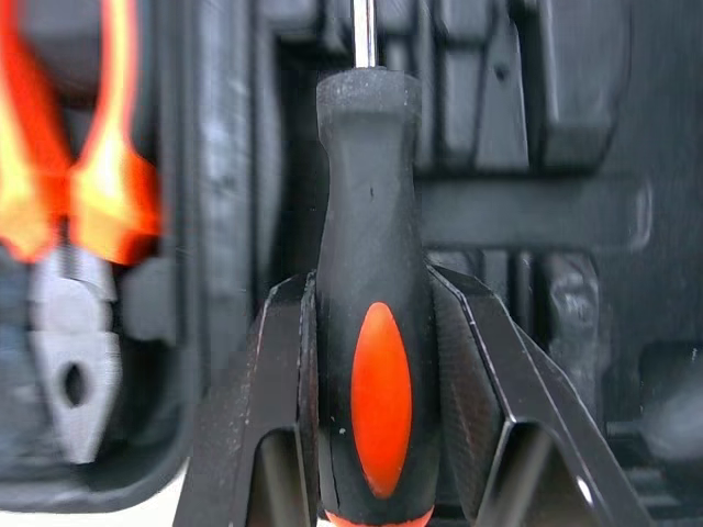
quick check: point (68, 131) or the black-handled screwdriver @ (367, 166) closer to cam?
The black-handled screwdriver @ (367, 166).
For the log: distance between the black-handled screwdriver @ (367, 166) and point (196, 78) in mm?
50 mm.
If you stretched a string from point (257, 392) straight to point (341, 396), how long would it be in mm?
18 mm.
